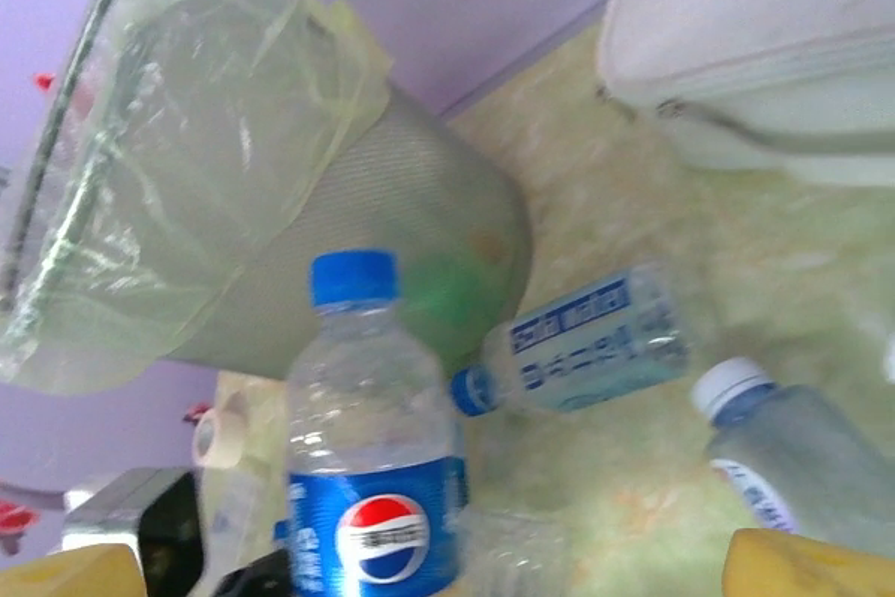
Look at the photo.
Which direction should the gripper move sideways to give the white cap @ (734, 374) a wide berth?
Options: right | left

left

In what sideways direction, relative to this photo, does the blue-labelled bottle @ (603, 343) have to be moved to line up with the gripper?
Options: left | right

left

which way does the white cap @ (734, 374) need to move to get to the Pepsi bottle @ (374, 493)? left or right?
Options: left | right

left

